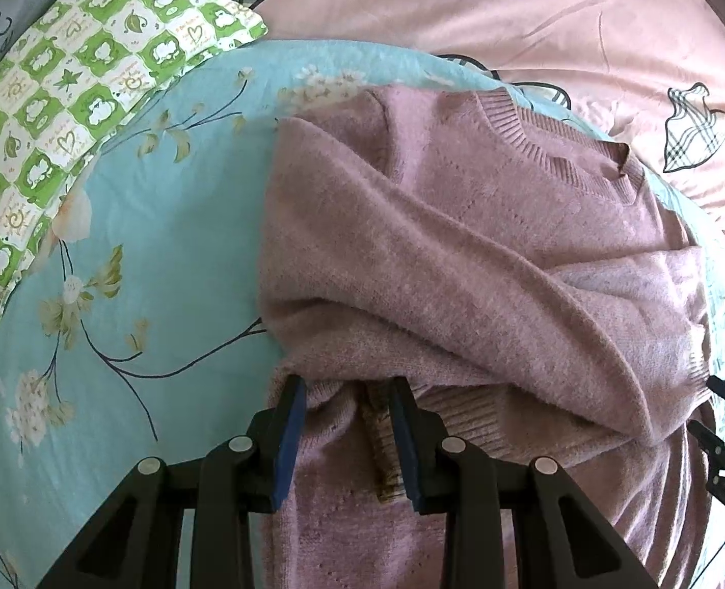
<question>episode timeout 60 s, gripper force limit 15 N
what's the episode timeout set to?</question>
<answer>60 s</answer>
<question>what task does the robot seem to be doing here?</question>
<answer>Folding a sweater</answer>
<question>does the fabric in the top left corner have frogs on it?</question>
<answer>Yes, it has a frog print.</answer>
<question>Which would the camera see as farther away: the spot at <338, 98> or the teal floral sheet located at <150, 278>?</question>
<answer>the spot at <338, 98></answer>
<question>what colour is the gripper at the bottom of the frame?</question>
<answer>The gripper is black.</answer>
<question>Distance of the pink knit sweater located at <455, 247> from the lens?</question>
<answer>around 12.6cm</answer>
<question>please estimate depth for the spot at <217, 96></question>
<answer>around 17.8cm</answer>
